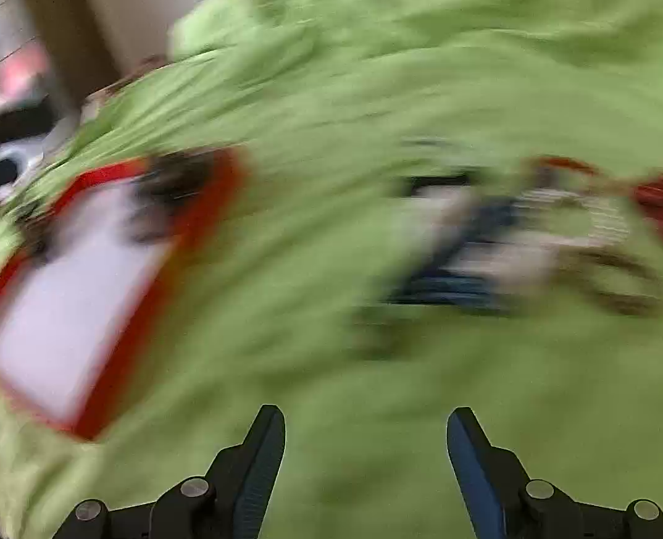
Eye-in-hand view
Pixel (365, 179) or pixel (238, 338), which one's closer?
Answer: Pixel (238, 338).
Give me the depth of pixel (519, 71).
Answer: About 0.376 m.
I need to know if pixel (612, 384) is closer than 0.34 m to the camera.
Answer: Yes.
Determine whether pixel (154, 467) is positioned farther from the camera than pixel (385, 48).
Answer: No.
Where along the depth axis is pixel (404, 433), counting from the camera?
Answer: About 0.153 m.
